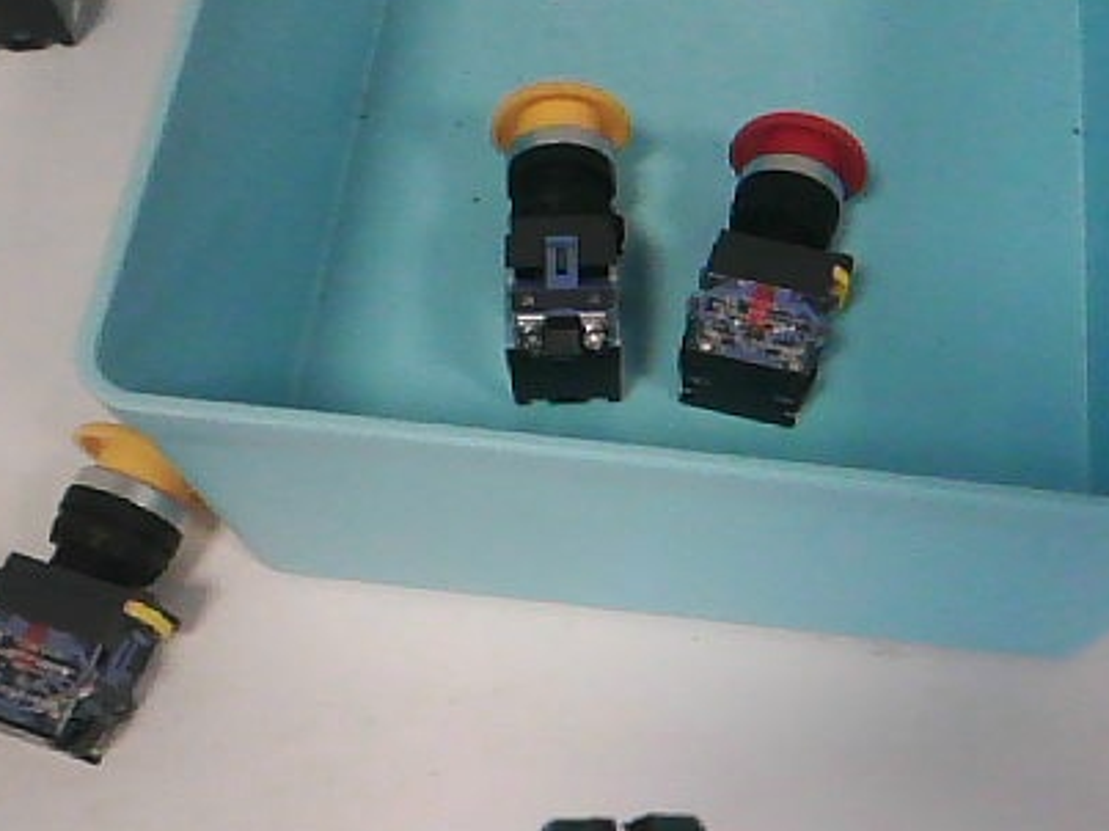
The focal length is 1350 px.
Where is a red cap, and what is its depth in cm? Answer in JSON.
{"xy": [818, 138], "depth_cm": 37.5}
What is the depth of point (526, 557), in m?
0.324
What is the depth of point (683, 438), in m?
0.379
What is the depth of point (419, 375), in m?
0.382
